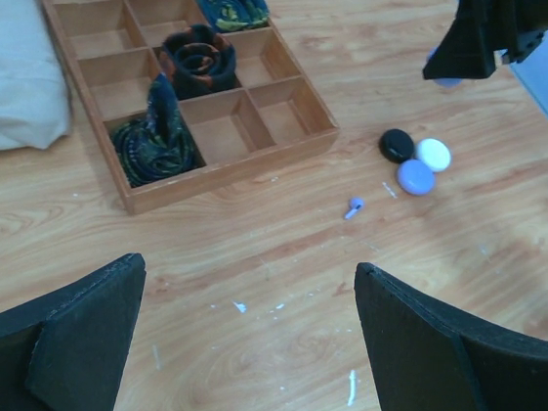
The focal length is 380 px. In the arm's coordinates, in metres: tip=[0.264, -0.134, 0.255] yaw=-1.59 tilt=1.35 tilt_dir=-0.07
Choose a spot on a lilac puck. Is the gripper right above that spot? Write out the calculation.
Lilac puck: pixel (414, 176)
Going straight down, the gripper lands at: (192, 351)
Gap right in the image: about 0.262 m
Gap up in the image: about 0.223 m
Image right, in the arm's axes = (cos(yaw), sin(yaw)) = (cos(-1.59), sin(-1.59)) = (-0.019, -1.000)
Image up, in the arm's axes = (-sin(yaw), cos(yaw)) = (1.000, -0.019)
Move = gap right * image right + gap up * image up = 0.262 * (-0.019, -1.000) + 0.223 * (1.000, -0.019) = (0.218, -0.266) m
New position = tip + move = (0.264, -0.134) + (0.218, -0.266) = (0.482, -0.400) m
Distance to move = sqrt(0.218^2 + (-0.266)^2) = 0.344 m
Lined up (within 0.02 m)? 0.344 >= 0.02, so no
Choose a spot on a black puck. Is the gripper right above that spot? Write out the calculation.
Black puck: pixel (397, 147)
Going straight down, the gripper lands at: (192, 351)
Gap right in the image: about 0.243 m
Gap up in the image: about 0.266 m
Image right, in the arm's axes = (cos(yaw), sin(yaw)) = (cos(-1.59), sin(-1.59)) = (-0.019, -1.000)
Image up, in the arm's axes = (-sin(yaw), cos(yaw)) = (1.000, -0.019)
Move = gap right * image right + gap up * image up = 0.243 * (-0.019, -1.000) + 0.266 * (1.000, -0.019) = (0.261, -0.248) m
New position = tip + move = (0.264, -0.134) + (0.261, -0.248) = (0.525, -0.382) m
Distance to move = sqrt(0.261^2 + (-0.248)^2) = 0.360 m
Lined up (within 0.02 m)? 0.360 >= 0.02, so no
